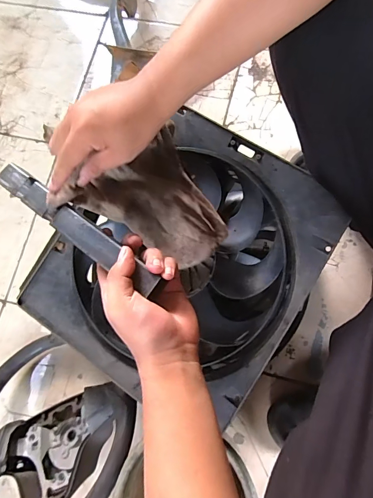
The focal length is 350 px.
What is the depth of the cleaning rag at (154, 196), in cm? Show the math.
Edge pixels: (124, 165), (187, 269)
Actual size ≈ 16.6 cm
Apparent size = √((187 - 124)² + (269 - 165)²) = 122 px
Depth = focal length × actual size / apparent size = 350 × 16.6 / 122 = 47.6 cm
